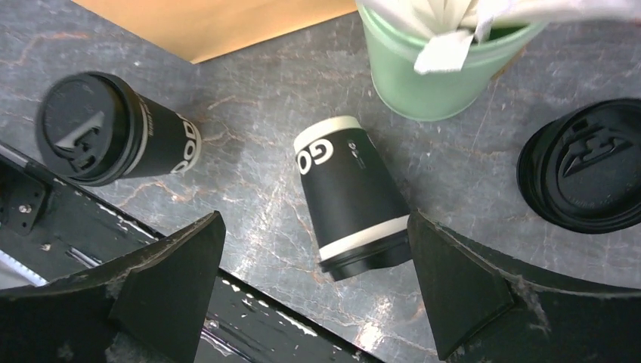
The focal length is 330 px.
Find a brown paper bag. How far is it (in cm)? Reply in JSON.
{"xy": [201, 29], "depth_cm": 30.1}
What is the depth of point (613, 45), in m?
0.270
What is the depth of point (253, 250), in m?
0.337
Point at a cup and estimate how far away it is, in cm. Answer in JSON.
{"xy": [357, 204], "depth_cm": 23.0}
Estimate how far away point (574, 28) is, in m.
0.276
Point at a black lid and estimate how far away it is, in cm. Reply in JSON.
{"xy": [580, 160], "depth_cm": 23.0}
